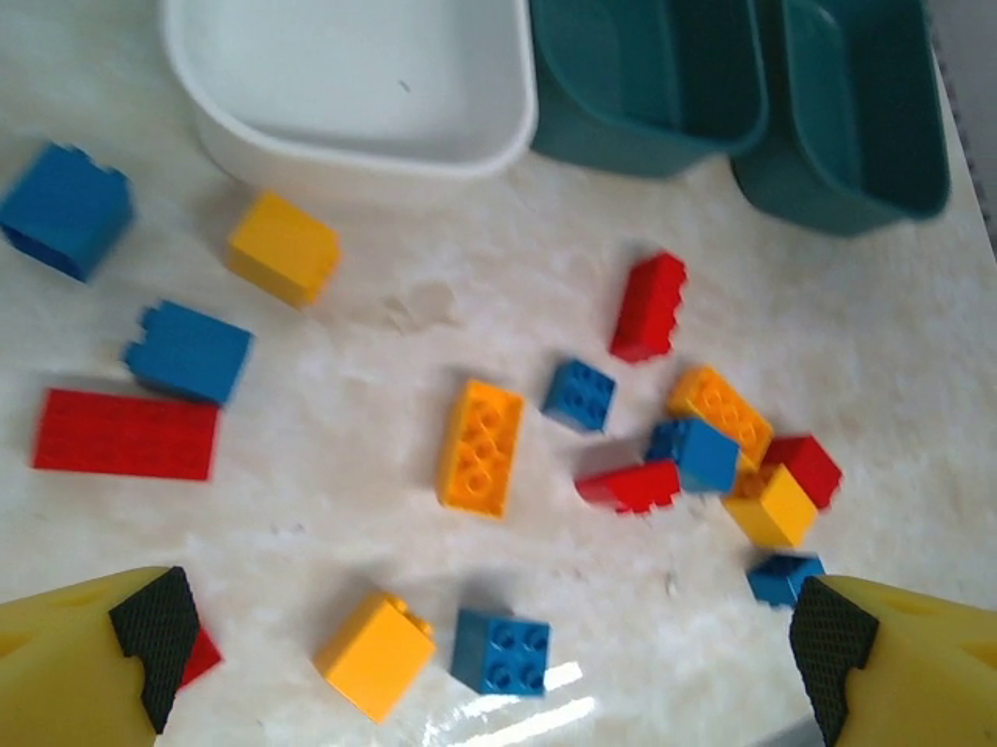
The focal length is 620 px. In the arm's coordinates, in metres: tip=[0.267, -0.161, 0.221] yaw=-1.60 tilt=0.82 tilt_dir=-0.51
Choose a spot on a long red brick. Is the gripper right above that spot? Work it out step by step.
Long red brick: pixel (123, 436)
Where the gripper would land: (288, 557)
Error right in the picture ~ -0.069 m
Error up in the picture ~ 0.047 m
Picture right, in the arm's axes = (cos(yaw), sin(yaw)) = (cos(-1.60), sin(-1.60)) = (-0.029, -1.000)
Picture up, in the arm's axes = (-sin(yaw), cos(yaw)) = (1.000, -0.029)
Move = error right * picture right + error up * picture up = -0.069 * (-0.029, -1.000) + 0.047 * (1.000, -0.029) = (0.049, 0.068) m
Target = tip + move = (0.267, -0.161) + (0.049, 0.068) = (0.316, -0.093) m
Length of the move = sqrt(0.049**2 + 0.068**2) = 0.084 m
Lined up (within 0.02 m)? 0.084 >= 0.02, so no
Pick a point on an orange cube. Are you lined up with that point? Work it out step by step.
Orange cube: pixel (376, 654)
Where the gripper would land: (288, 557)
Error right in the picture ~ 0.034 m
Error up in the picture ~ -0.039 m
Picture right, in the arm's axes = (cos(yaw), sin(yaw)) = (cos(-1.60), sin(-1.60)) = (-0.029, -1.000)
Picture up, in the arm's axes = (-sin(yaw), cos(yaw)) = (1.000, -0.029)
Move = error right * picture right + error up * picture up = 0.034 * (-0.029, -1.000) + (-0.039) * (1.000, -0.029) = (-0.040, -0.033) m
Target = tip + move = (0.267, -0.161) + (-0.040, -0.033) = (0.227, -0.194) m
Length of the move = sqrt((-0.040)**2 + (-0.033)**2) = 0.052 m
Lined up (within 0.02 m)? 0.052 >= 0.02, so no
